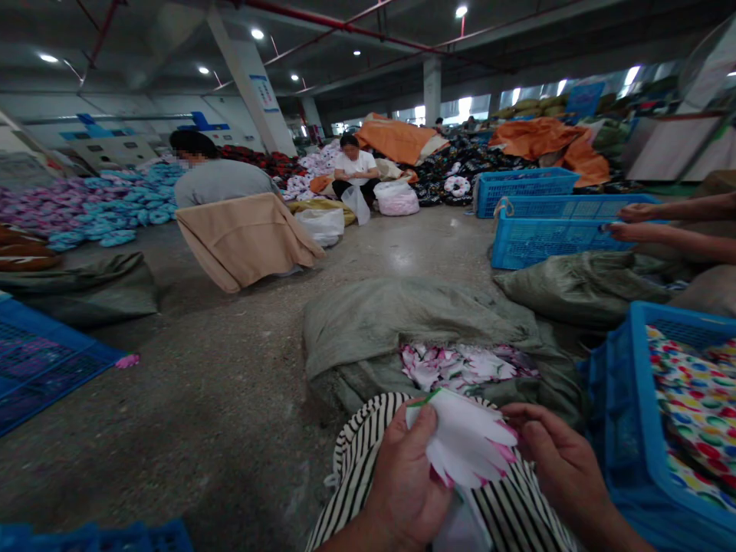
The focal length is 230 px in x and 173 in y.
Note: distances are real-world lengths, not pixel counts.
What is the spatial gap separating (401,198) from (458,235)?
0.83 meters

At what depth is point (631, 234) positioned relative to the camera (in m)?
0.58

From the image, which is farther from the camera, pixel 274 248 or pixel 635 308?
pixel 274 248

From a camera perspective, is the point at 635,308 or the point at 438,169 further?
the point at 438,169

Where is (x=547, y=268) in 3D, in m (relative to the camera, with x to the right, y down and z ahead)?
(0.718, -0.039, 0.889)

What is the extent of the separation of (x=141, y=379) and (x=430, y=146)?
11.847 ft

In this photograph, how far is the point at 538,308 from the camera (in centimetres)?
92.7

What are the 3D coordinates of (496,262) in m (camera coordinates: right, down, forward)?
(0.778, -0.107, 1.362)

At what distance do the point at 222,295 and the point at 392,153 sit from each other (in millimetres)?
3005

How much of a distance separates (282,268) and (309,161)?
11.129 feet

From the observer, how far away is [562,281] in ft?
2.67

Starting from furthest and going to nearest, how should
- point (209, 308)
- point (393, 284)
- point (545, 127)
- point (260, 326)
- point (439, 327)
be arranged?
point (545, 127) → point (209, 308) → point (260, 326) → point (393, 284) → point (439, 327)

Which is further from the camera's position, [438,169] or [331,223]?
[438,169]

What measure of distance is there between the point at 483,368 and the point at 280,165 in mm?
4464

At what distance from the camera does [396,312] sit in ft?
2.76

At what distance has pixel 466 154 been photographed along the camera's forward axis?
248.0 centimetres

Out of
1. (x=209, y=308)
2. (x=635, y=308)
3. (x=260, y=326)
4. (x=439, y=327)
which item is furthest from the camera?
(x=209, y=308)

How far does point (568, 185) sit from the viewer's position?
166.5 cm

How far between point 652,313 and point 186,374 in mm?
1546

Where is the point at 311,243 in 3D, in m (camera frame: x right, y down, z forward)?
(-0.323, -0.254, 1.387)

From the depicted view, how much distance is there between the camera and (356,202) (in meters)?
2.13

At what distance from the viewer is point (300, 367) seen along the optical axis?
0.95m

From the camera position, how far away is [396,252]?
171.8 cm
